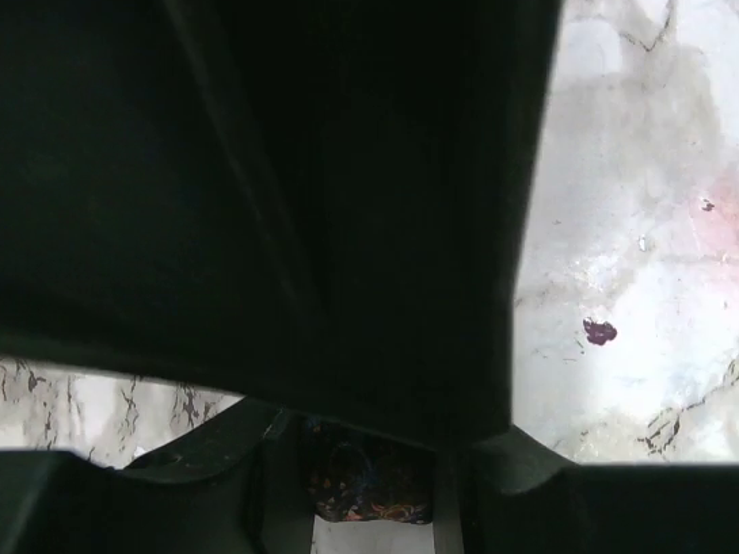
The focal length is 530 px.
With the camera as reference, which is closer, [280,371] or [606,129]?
[280,371]

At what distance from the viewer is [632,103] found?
16.0cm

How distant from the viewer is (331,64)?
46mm

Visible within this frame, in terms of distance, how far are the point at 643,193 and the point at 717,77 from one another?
0.044 meters

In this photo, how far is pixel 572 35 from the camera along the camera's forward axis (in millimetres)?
165

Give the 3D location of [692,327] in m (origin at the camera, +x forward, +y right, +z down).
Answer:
(0.147, 0.093, 0.014)

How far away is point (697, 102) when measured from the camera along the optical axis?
157 millimetres

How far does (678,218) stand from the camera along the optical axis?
0.500 ft

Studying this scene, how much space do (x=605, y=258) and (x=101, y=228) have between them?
0.140 meters

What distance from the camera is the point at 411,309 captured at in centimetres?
6.2

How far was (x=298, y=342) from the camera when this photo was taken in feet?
0.199

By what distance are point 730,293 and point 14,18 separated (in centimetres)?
17.0

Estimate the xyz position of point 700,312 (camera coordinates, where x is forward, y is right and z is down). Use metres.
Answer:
(0.147, 0.096, 0.010)

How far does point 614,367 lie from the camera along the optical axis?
0.148 meters

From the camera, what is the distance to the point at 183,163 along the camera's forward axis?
48 mm

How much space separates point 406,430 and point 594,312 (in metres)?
0.098

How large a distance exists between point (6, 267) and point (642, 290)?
0.151m

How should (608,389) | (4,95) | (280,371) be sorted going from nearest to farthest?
(4,95) → (280,371) → (608,389)

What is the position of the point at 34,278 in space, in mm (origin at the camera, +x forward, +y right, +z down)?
(50, -31, 0)

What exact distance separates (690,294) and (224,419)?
13.3cm

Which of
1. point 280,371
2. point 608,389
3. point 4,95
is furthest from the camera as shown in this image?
point 608,389

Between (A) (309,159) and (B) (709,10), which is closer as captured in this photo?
(A) (309,159)

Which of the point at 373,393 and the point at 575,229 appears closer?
the point at 373,393
